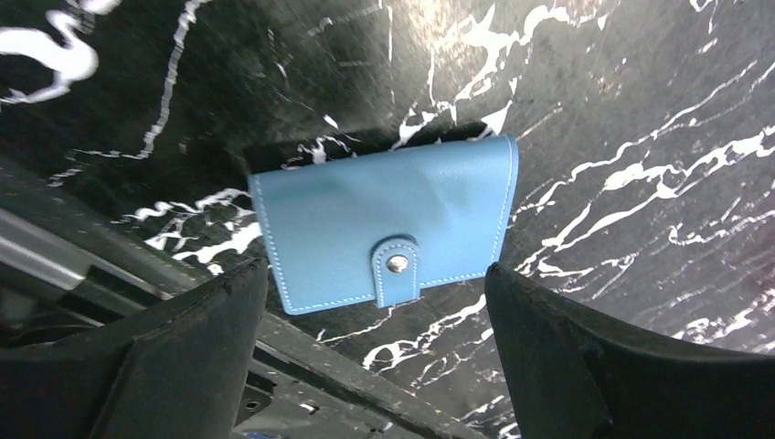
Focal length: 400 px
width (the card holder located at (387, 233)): 10.6 centimeters
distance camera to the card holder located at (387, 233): 16.7 centimeters
